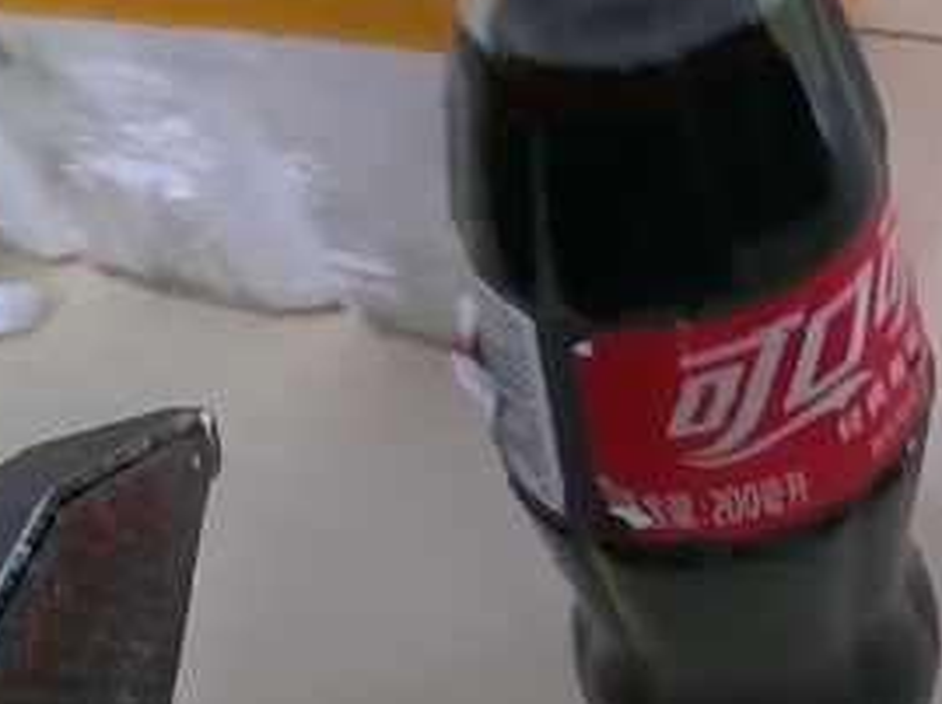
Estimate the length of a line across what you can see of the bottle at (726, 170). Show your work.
Physical size ≈ 4.6 cm
Edges: (454, 199), (882, 155)
Size in pixels = √((882 - 454)² + (199 - 155)²) = 430 px
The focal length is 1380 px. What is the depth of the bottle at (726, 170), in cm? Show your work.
Depth = focal length × physical size / size in pixels = 1380 × 4.6 / 430 = 14.8 cm
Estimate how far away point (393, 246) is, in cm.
27.2
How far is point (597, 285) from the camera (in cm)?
14.2
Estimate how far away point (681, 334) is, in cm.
14.2
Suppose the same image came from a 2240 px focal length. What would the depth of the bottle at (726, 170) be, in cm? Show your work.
Depth = focal length × physical size / size in pixels = 2240 × 4.6 / 430 = 24.0 cm
